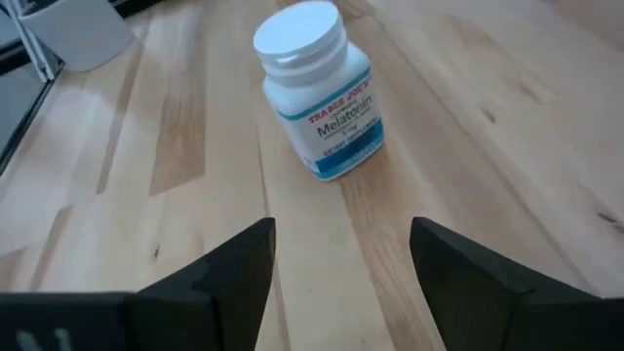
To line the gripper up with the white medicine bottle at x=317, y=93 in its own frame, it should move 1 cm to the left and 4 cm up.
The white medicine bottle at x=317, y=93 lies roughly 7 cm from the fingertips.
